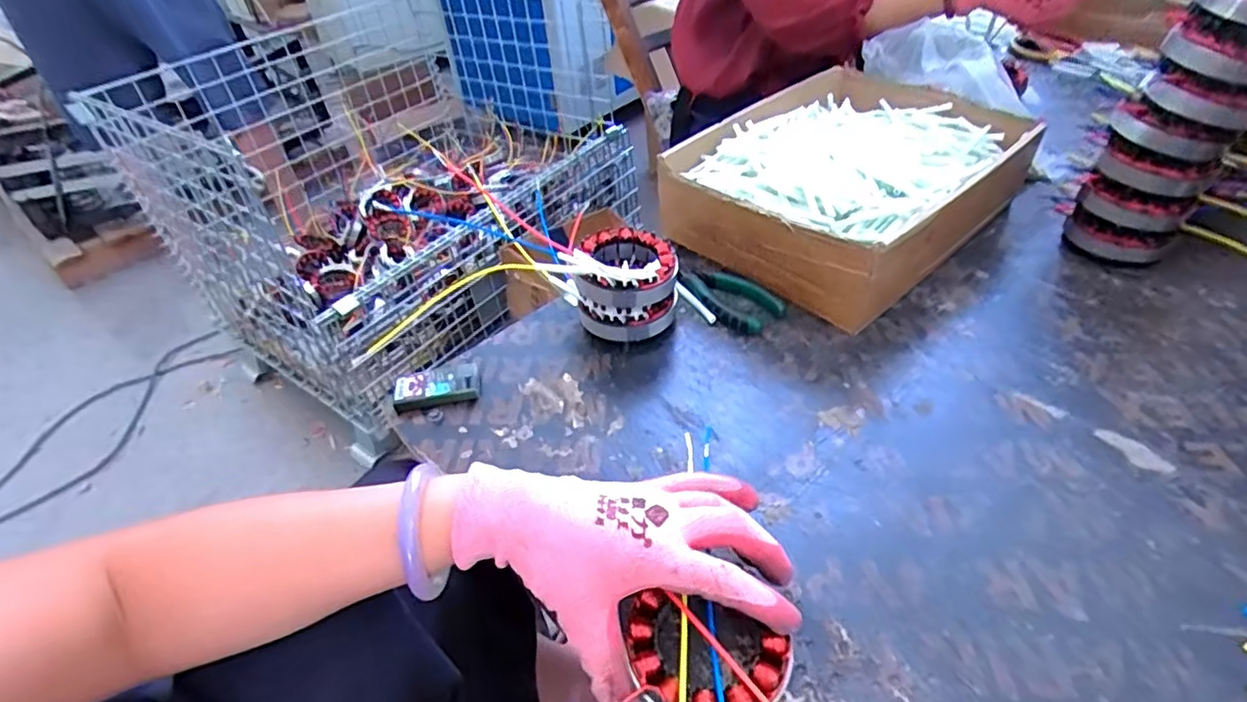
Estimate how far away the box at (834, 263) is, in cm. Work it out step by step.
Edges: (657, 165), (1032, 165)
Physical size ≈ 38.6 cm
Apparent size = 1032 − 657 = 375 px
Focal length ≈ 620 px
Distance from the camera = focal length × physical size / apparent size = 620 × 38.6 / 375 = 63.8 cm
